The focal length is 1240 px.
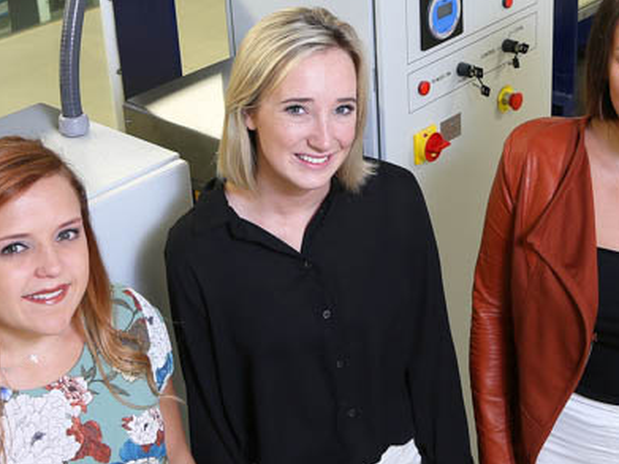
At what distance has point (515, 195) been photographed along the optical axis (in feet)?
5.93

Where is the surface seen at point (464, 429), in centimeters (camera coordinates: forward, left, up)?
(191, -24, -31)

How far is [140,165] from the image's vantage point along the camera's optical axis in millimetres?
1826

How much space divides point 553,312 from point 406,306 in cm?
22

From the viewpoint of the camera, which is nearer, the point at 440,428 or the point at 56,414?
the point at 56,414

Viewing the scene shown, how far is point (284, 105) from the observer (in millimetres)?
1623

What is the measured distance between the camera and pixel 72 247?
1494 mm

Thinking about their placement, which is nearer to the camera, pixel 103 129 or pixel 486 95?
pixel 103 129

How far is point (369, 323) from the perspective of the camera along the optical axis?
176 centimetres

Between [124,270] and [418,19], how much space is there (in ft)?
2.60

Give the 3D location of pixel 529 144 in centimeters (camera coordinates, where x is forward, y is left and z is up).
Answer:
(180, -32, 13)

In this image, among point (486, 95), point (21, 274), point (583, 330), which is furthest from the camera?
point (486, 95)

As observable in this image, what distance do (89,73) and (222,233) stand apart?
14.9ft

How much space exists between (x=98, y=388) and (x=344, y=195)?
1.43 ft

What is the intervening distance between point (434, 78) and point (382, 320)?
0.75m

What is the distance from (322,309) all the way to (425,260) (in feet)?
0.64

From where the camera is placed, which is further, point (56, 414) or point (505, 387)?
point (505, 387)

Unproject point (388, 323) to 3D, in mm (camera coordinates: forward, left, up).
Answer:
(1790, -115, -133)

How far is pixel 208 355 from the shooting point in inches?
67.9

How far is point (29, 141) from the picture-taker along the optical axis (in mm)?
1508

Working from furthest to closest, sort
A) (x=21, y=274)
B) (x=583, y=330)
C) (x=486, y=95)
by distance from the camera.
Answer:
(x=486, y=95)
(x=583, y=330)
(x=21, y=274)

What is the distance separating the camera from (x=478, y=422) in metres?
1.93

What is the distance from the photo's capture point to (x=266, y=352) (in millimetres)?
1714
